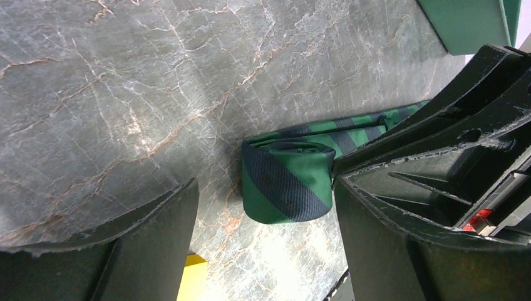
<question>Starting at the dark green-and-navy plaid fabric necktie at (290, 155) and applying the offset to the yellow block at (196, 266) twice, on which side of the yellow block at (196, 266) do you land, left or right?</question>
<answer>left</answer>
<question>In this photo, which way should my eyes move to go from the yellow block at (196, 266) to the dark green-and-navy plaid fabric necktie at (290, 155), left or right?</question>
<answer>right</answer>
